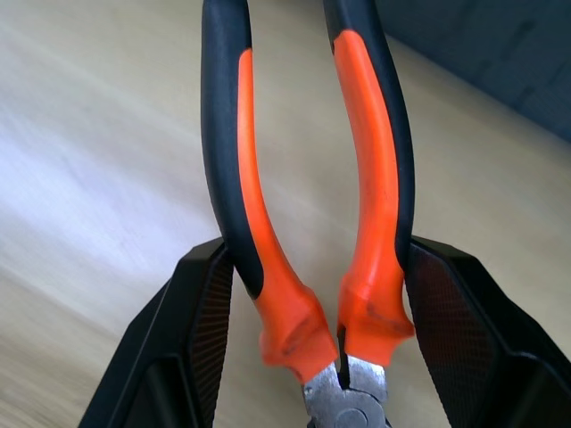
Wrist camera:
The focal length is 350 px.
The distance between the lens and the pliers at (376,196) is 8 cm.
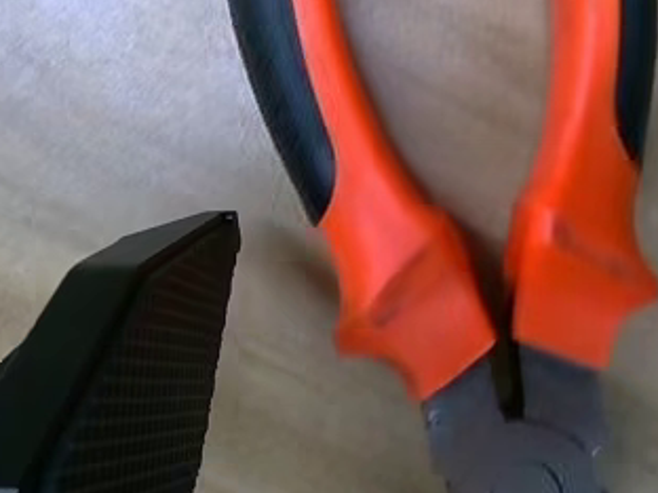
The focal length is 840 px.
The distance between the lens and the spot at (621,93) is 10 cm.
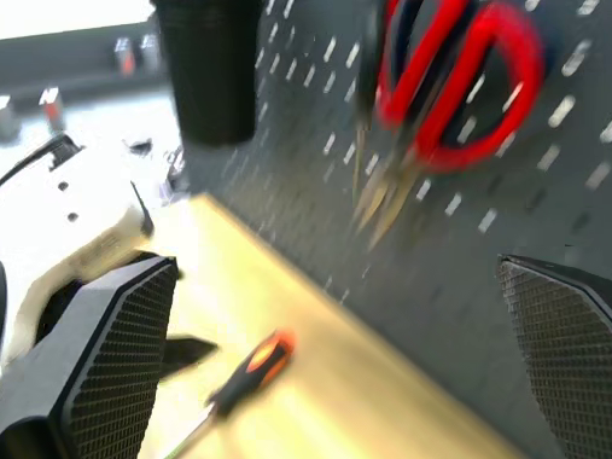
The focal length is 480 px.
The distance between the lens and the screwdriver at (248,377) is 37 cm.
